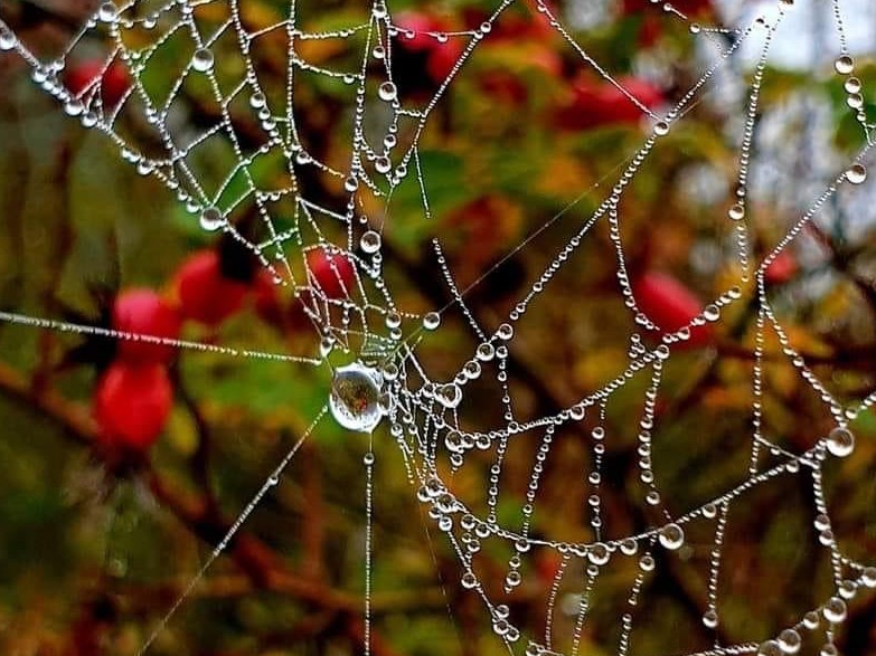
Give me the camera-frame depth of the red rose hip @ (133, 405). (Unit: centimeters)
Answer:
Maybe 26.8 centimeters.
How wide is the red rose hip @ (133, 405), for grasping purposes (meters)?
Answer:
Roughly 0.012 meters.
